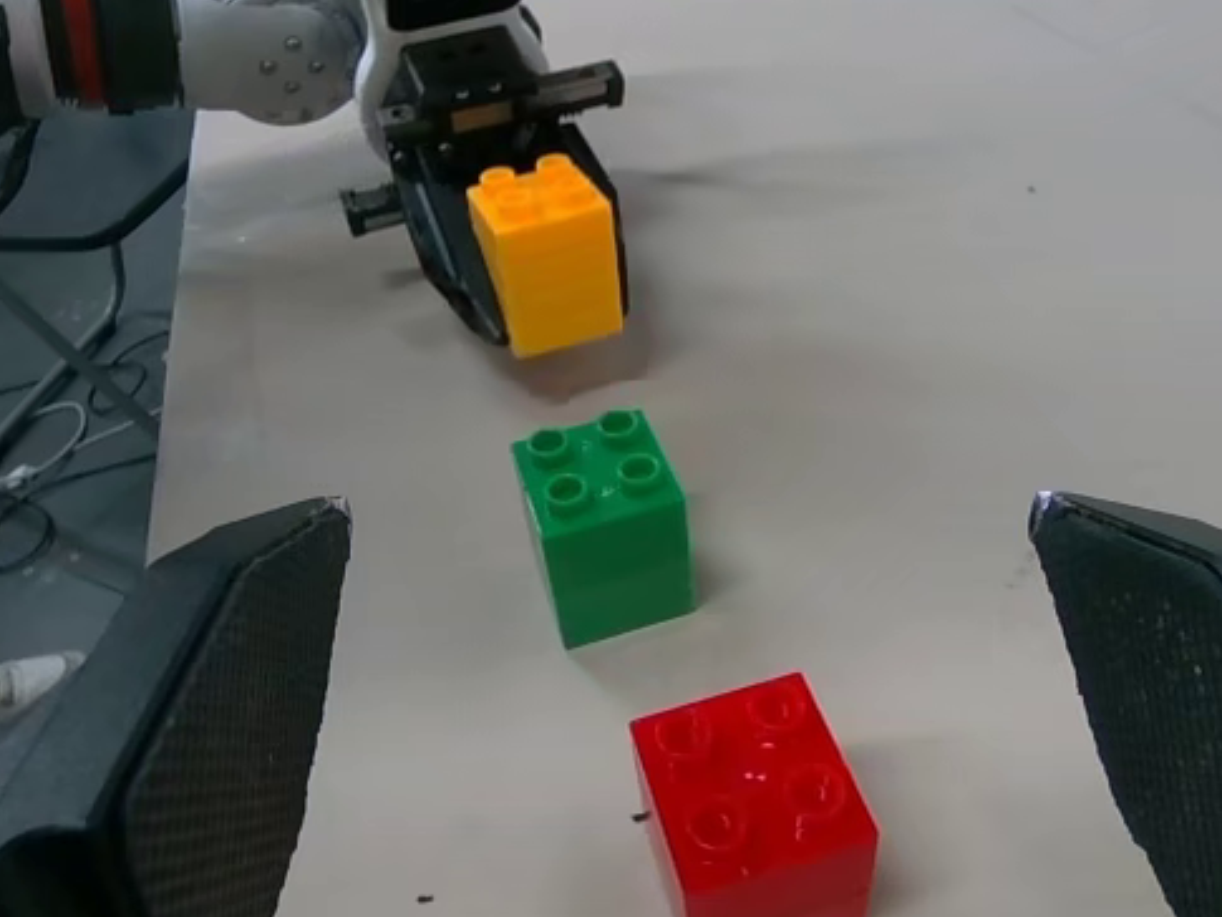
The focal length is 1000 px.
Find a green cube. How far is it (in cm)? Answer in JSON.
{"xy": [605, 502], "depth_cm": 20.0}
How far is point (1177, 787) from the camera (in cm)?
7.8
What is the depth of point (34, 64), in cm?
31.1
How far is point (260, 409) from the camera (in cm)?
29.7
